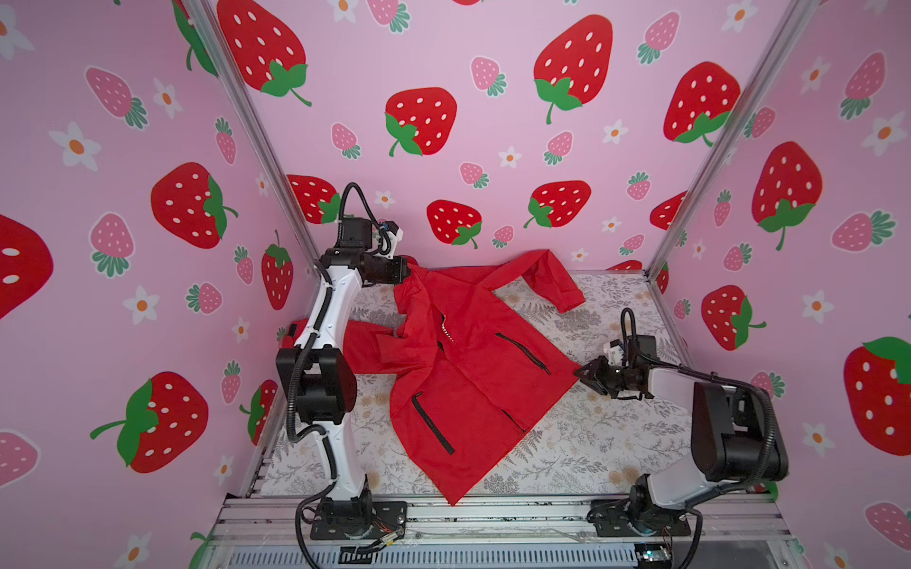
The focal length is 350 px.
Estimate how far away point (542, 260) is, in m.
1.139
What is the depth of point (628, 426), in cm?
88.7
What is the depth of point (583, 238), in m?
1.165
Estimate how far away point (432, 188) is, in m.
1.030
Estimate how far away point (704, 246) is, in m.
1.006
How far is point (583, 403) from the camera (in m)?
0.926
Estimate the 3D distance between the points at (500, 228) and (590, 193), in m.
0.294
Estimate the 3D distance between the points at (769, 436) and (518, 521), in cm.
53.8
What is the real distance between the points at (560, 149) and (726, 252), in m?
0.516
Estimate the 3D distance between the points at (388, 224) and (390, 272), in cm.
11.8
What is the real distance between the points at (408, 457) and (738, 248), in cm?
96.5
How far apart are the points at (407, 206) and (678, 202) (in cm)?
83.2
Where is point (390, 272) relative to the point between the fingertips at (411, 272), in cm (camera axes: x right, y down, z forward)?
-2.9, 1.0, -10.6
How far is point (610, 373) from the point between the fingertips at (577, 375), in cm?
12.4
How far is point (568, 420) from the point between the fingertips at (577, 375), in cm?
12.6
